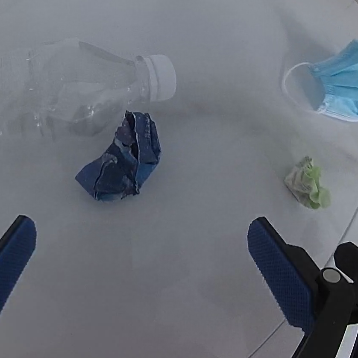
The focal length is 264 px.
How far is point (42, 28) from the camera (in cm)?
21.3
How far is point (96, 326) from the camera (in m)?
0.14
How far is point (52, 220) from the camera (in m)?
0.16
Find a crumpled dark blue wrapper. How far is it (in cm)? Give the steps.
Pixel: (122, 162)
Opposite edges: (96, 199), (154, 123)
Size in pixels = sqrt((154 - 96)**2 + (199 - 123)**2) = 96 px
Real size ~ 5.9 cm
Depth = focal length * real size / size in pixels = 264 * 5.9 / 96 = 16.2 cm
